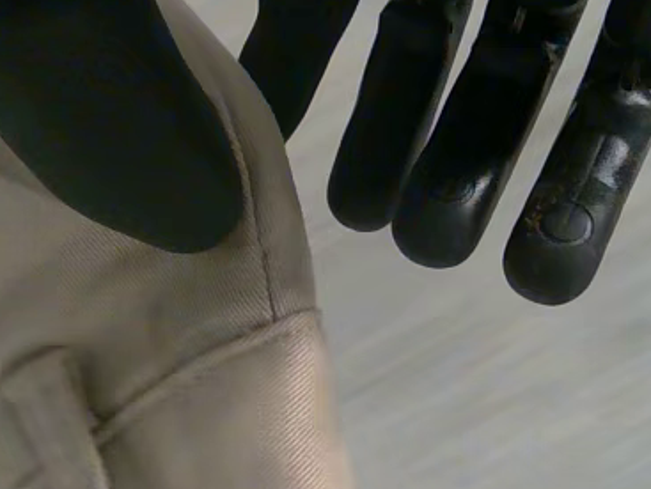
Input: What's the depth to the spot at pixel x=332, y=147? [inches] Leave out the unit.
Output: 25.2
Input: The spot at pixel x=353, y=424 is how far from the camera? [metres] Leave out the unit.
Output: 0.590
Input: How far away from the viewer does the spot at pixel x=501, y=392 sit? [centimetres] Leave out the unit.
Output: 56.3
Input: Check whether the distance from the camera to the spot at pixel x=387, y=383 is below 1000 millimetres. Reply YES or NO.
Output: YES.
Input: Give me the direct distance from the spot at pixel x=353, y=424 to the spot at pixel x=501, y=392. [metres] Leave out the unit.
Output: 0.126
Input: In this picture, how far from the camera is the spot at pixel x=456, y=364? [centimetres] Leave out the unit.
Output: 57.6
